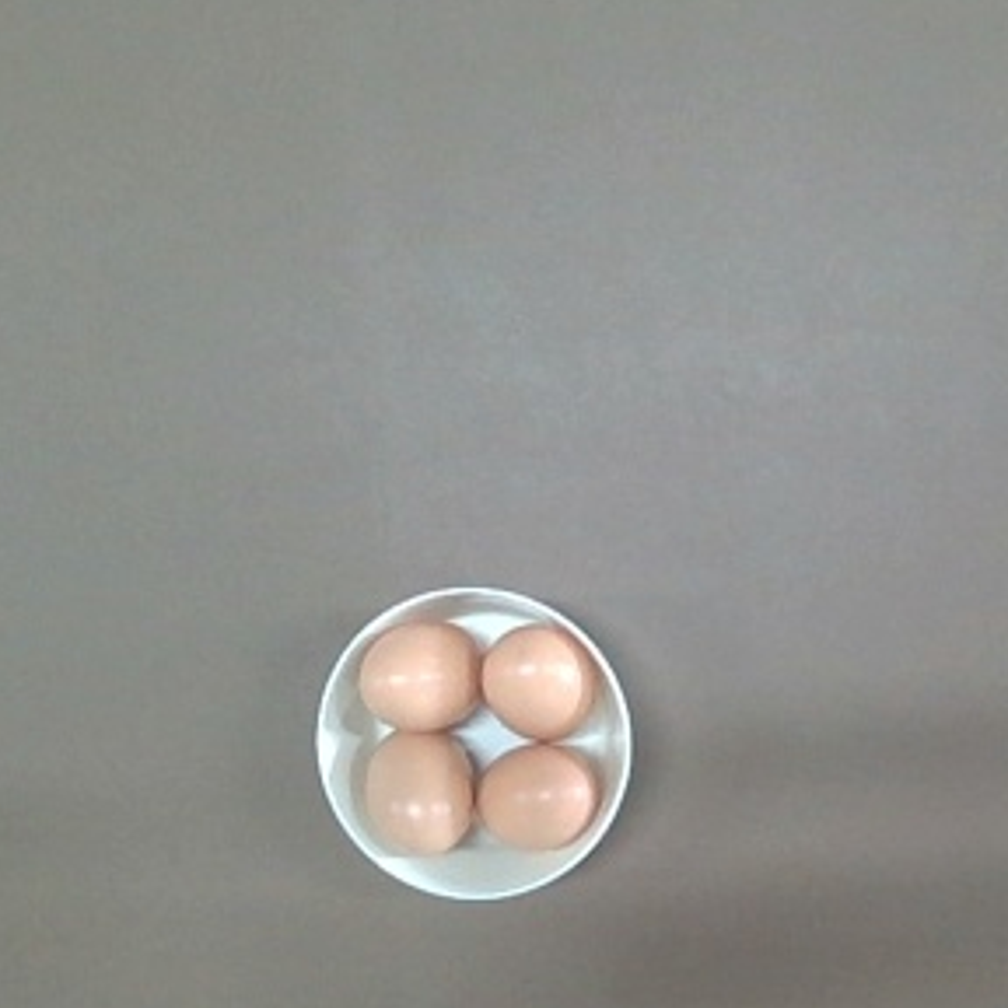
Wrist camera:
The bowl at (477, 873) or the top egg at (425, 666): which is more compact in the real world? top egg
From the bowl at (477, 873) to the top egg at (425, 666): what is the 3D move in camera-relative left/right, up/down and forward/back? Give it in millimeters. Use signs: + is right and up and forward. [-16, +80, -19]
